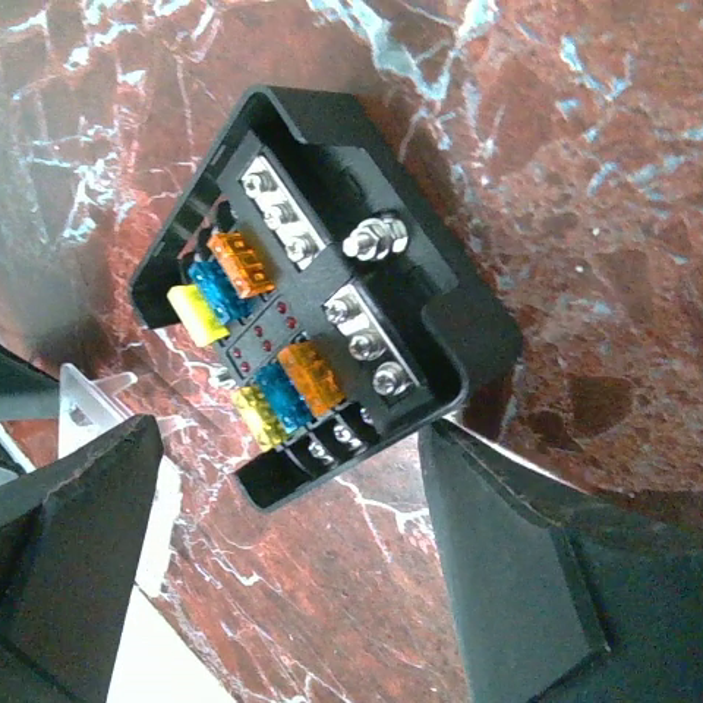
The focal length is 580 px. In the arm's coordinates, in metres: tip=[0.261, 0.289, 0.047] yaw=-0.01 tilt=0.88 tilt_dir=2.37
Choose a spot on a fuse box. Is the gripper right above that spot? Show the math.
Fuse box: at (325, 337)
Going straight down, the gripper lands at: (282, 420)
Gap right in the picture ≈ 0.011 m
Gap up in the picture ≈ 0.024 m
Picture right, in the arm's axes = (cos(yaw), sin(yaw)) = (cos(-0.01), sin(-0.01)) = (1.000, -0.010)
Picture up, in the arm's axes = (-sin(yaw), cos(yaw)) = (0.010, 1.000)
Move = gap right × picture right + gap up × picture up = 0.011 × (1.000, -0.010) + 0.024 × (0.010, 1.000) = (0.011, 0.024) m
Target = tip + move = (0.261, 0.289) + (0.011, 0.024) = (0.272, 0.313) m
Distance to move = √(0.011² + 0.024²) = 0.026 m
Lined up (within 0.02 m)? 0.026 ≥ 0.02, so no
